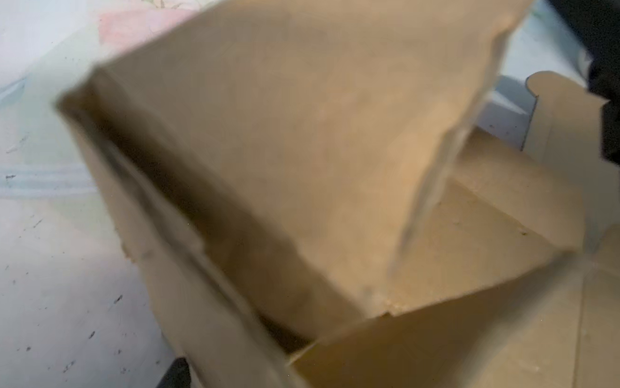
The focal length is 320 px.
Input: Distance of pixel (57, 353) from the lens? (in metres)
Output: 0.125
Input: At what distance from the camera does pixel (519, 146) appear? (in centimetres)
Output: 32.1
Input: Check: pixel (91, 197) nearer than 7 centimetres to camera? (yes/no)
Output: No.
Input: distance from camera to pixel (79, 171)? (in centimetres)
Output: 16.1
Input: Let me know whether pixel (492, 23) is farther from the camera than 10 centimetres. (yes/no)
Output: No.
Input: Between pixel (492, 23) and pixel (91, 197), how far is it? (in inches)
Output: 7.2
